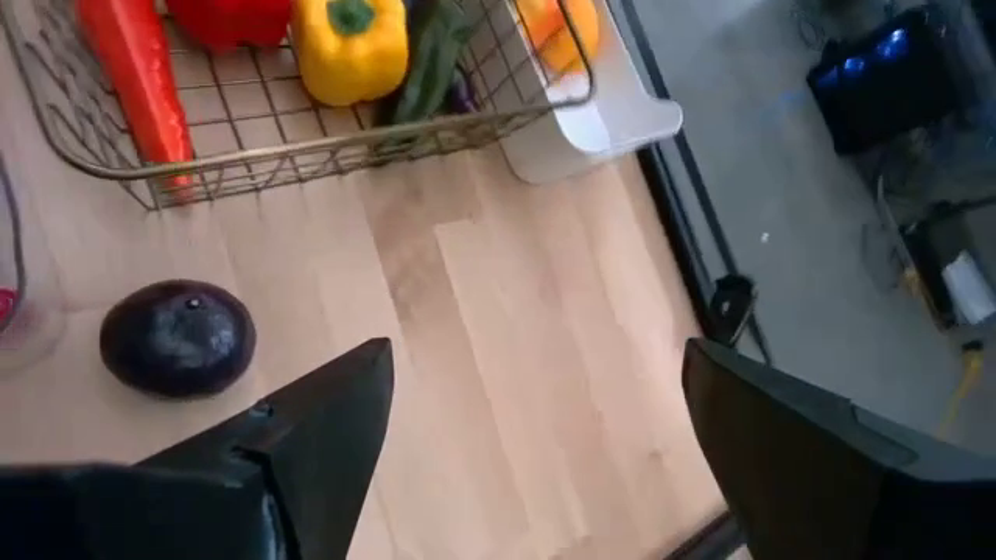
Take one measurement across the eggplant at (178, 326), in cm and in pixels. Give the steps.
Real size: about 6.1 cm
Edges: (178, 279), (178, 397)
Size in pixels = 397 - 279 = 118 px
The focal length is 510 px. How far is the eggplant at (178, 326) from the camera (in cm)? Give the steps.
Depth = focal length * real size / size in pixels = 510 * 6.1 / 118 = 26.4 cm
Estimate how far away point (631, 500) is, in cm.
40.5
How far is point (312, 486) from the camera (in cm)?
6.8
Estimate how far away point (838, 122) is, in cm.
244.3
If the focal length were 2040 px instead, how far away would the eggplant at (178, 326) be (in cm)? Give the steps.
Depth = focal length * real size / size in pixels = 2040 * 6.1 / 118 = 105.5 cm
